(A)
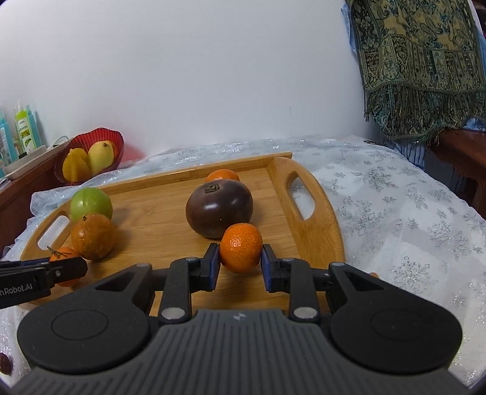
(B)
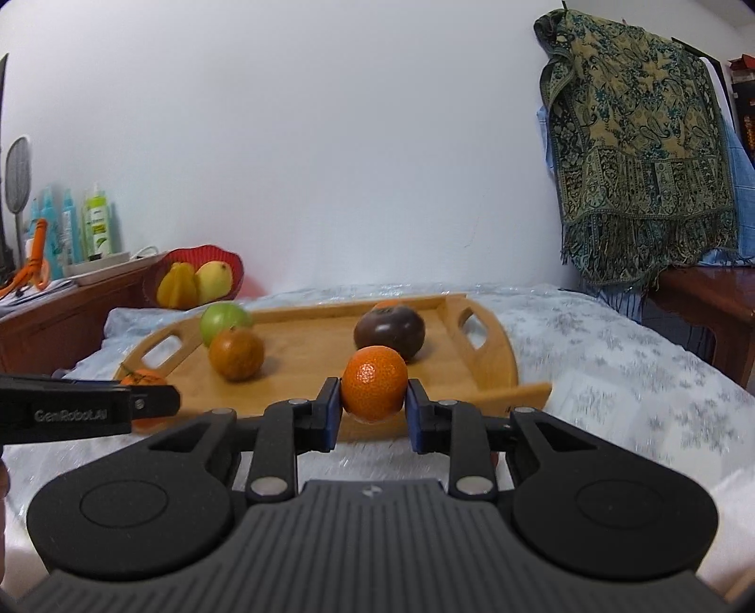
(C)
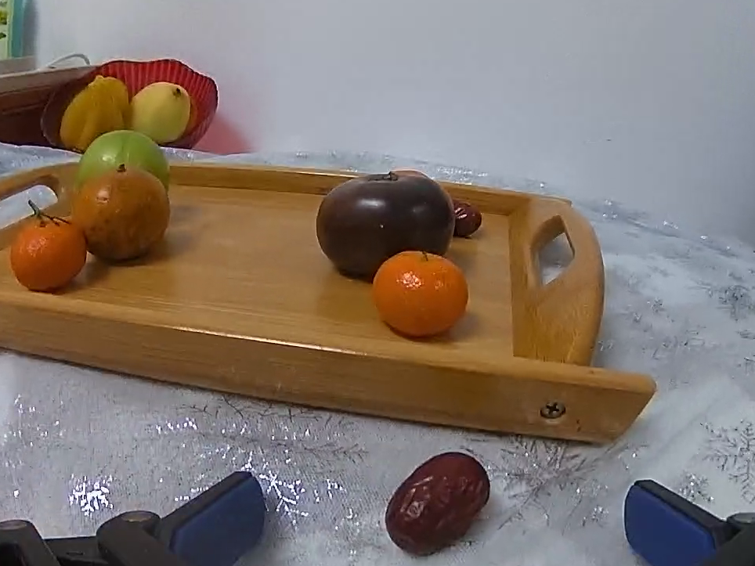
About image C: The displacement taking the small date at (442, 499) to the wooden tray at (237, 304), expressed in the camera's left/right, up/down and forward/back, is 0.090 m to the left, 0.057 m up and 0.095 m forward.
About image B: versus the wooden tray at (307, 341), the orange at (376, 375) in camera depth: closer
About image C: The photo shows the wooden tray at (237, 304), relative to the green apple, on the right.
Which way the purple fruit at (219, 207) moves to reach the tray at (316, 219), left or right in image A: right.
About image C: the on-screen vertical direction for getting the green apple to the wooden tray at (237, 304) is down
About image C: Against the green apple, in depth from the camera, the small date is closer.
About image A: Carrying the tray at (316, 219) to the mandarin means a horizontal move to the left in the frame.
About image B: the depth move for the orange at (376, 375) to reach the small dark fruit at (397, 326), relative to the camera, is farther
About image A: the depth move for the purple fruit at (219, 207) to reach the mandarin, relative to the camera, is closer
